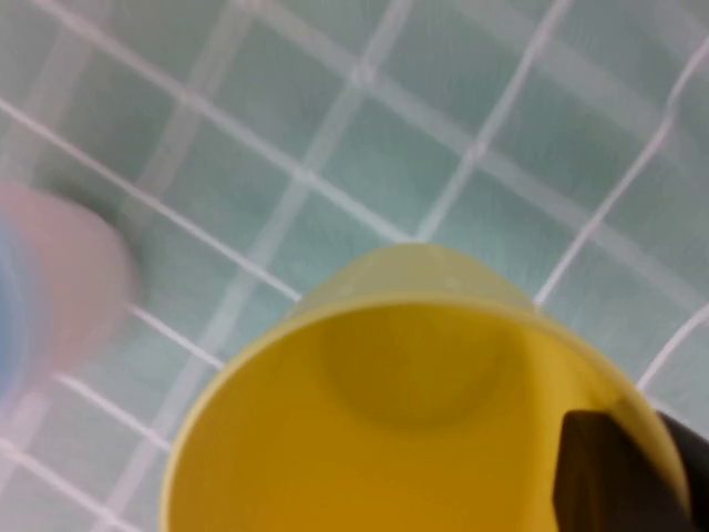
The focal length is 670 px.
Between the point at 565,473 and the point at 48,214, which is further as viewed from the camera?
the point at 48,214

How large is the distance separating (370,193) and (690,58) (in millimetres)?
125

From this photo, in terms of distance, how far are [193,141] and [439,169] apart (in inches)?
3.79

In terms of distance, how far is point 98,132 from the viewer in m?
0.27

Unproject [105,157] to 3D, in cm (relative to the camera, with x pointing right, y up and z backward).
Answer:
(-9.5, 4.6, -26.7)

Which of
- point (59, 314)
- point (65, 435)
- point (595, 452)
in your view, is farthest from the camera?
point (65, 435)

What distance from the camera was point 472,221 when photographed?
0.854 feet

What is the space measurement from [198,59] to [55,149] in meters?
0.07

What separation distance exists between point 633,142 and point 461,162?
2.38 inches

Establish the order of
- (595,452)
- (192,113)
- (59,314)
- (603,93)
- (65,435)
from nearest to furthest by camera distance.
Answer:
1. (595,452)
2. (59,314)
3. (603,93)
4. (192,113)
5. (65,435)

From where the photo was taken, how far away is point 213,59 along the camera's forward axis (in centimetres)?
25.7

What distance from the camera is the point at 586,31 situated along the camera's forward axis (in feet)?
0.77

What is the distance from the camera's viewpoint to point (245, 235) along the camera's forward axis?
266 millimetres

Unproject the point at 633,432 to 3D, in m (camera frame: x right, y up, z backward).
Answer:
(0.043, -0.024, -0.101)

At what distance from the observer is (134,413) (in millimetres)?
279

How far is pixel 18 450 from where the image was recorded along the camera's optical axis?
0.29 m

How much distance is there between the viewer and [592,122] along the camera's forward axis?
9.48 inches

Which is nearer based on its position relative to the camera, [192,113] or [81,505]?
[192,113]

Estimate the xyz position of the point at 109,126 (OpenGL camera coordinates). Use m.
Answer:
(-0.093, 0.058, -0.264)

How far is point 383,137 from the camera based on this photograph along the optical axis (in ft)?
0.84

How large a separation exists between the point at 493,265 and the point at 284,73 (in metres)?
0.11

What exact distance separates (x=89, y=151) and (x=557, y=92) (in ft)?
0.59

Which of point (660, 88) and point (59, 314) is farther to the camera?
point (660, 88)
